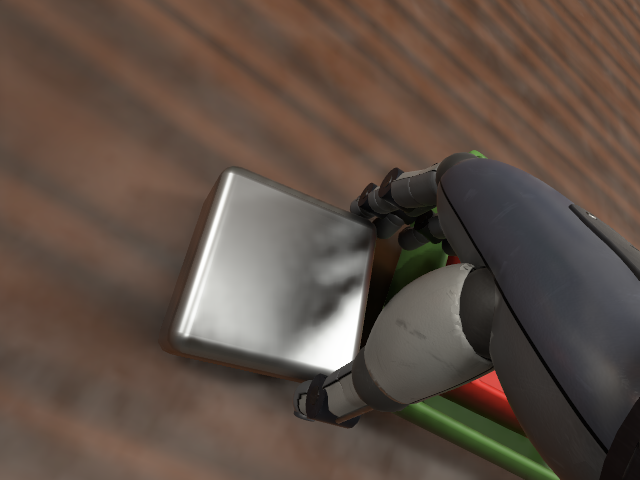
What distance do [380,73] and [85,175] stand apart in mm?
234

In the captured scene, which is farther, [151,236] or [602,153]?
[602,153]

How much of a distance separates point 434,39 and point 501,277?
350 mm

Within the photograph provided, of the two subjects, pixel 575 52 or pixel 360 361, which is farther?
pixel 575 52

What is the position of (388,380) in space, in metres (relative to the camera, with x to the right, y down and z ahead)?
(0.020, 0.040, 0.112)

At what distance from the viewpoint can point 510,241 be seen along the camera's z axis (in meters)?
0.092

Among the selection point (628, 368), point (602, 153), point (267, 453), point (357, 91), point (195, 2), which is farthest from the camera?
point (602, 153)

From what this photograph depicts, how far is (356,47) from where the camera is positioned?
321 mm

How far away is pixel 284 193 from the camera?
0.193m

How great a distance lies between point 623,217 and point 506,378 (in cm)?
47.7

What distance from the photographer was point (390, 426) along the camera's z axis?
24.8cm

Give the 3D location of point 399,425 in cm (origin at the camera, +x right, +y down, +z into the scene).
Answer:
(5.1, 11.8, 25.1)

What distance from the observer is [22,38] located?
0.685 ft

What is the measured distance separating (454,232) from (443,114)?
27.0 cm

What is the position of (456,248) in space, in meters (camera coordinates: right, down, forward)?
(0.039, 0.002, 0.112)

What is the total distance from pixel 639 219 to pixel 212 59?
0.496 metres

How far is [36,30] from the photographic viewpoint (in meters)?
0.213

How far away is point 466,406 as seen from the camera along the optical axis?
0.858 ft

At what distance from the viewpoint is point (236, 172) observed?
0.607 feet

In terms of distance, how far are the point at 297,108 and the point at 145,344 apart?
181 millimetres

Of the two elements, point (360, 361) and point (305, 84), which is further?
point (305, 84)

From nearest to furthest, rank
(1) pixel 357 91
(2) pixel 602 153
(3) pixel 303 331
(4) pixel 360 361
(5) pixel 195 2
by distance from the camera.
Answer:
1. (4) pixel 360 361
2. (3) pixel 303 331
3. (5) pixel 195 2
4. (1) pixel 357 91
5. (2) pixel 602 153

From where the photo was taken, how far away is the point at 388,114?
318 mm
